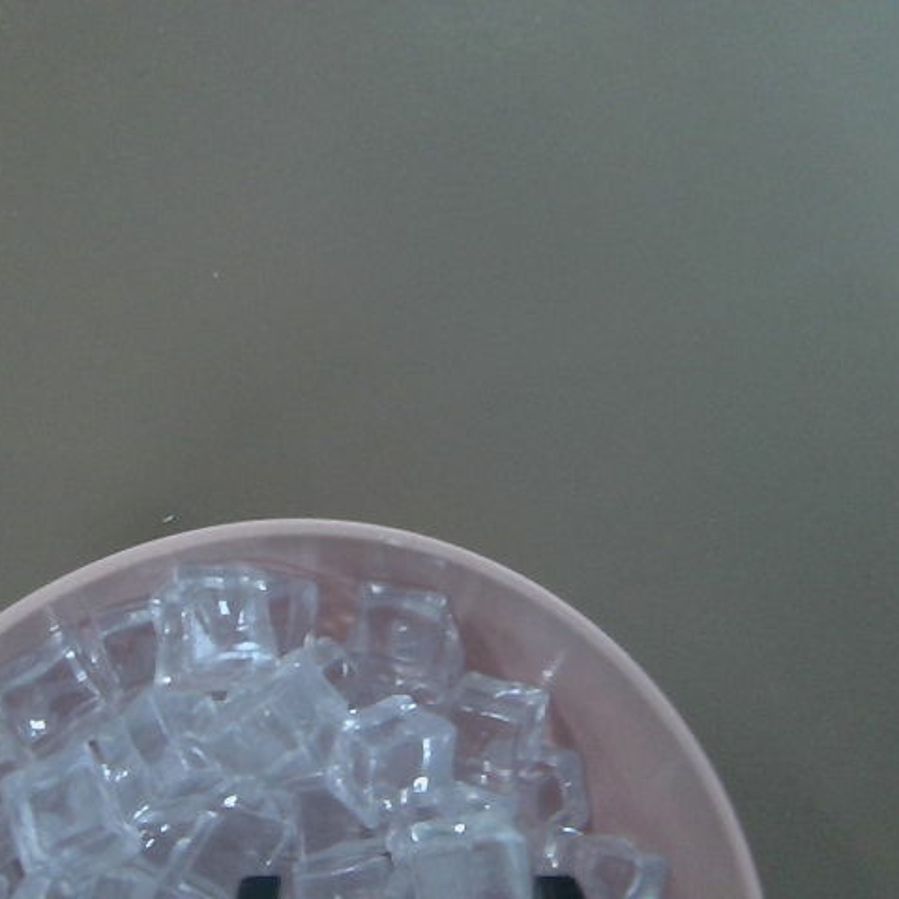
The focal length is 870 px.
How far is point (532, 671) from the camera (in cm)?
21.1
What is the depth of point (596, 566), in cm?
28.9
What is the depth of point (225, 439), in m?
0.28
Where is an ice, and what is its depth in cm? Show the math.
Pixel: (394, 748)
Edges: (331, 790), (445, 721)
Apparent span = √((445 - 331)² + (790 - 721)²) = 133 px
Physical span ≈ 3.1 cm
Distance from the camera = focal length × physical span / apparent span = 870 × 3.1 / 133 = 20.3 cm
